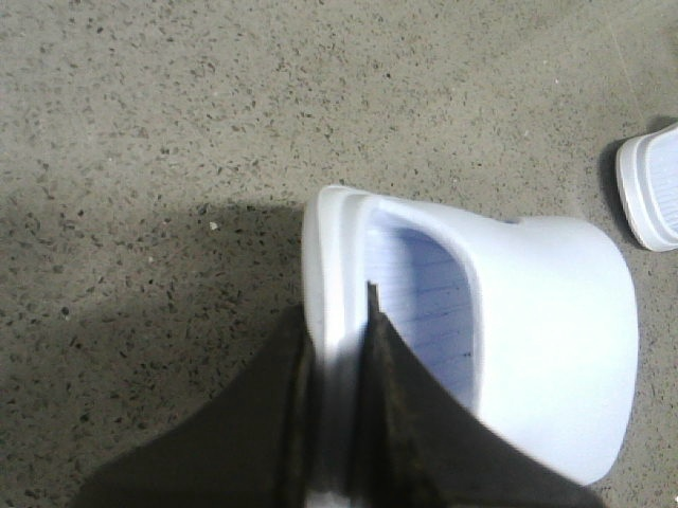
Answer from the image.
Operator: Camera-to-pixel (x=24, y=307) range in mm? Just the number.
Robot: 158
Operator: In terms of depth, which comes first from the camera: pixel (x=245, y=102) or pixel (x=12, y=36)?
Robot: pixel (x=12, y=36)
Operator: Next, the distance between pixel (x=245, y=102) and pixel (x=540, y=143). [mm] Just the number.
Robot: 203
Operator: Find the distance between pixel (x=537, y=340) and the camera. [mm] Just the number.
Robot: 156
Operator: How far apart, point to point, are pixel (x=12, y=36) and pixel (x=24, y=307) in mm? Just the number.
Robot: 92
